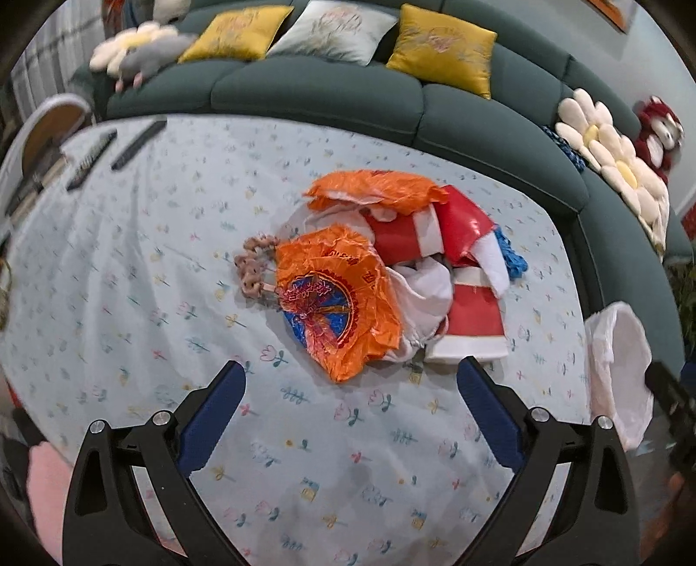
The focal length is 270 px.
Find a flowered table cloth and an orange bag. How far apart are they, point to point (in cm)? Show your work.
Flowered table cloth: at (129, 311), depth ≈ 20.5 cm
Orange bag: at (339, 307), depth ≈ 22.1 cm
Gap across the image ≈ 21.7 cm
Depth gap = 22.1 - 20.5 = 1.6 cm
Straight-line distance = √(gap across the image² + depth gap²) = √(21.7² + 1.6²) = 21.8 cm
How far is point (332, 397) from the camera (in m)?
0.205
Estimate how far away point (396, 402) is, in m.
0.209
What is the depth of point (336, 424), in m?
0.194
